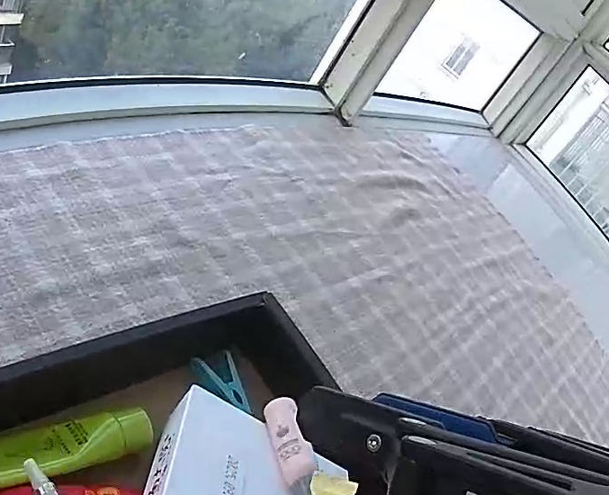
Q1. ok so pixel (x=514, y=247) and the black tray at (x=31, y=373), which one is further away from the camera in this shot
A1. pixel (x=514, y=247)

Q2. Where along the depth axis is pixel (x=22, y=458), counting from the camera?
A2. 0.258 m

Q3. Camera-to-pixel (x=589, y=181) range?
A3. 1.381 m

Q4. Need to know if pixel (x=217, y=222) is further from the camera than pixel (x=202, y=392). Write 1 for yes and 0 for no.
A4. 1

